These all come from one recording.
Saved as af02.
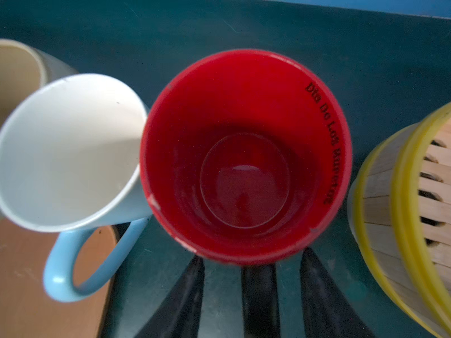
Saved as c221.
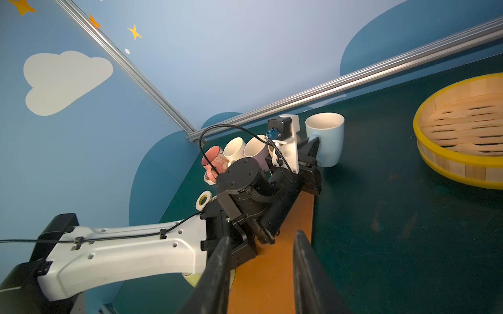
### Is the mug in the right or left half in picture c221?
Right

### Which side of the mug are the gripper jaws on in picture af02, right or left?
Right

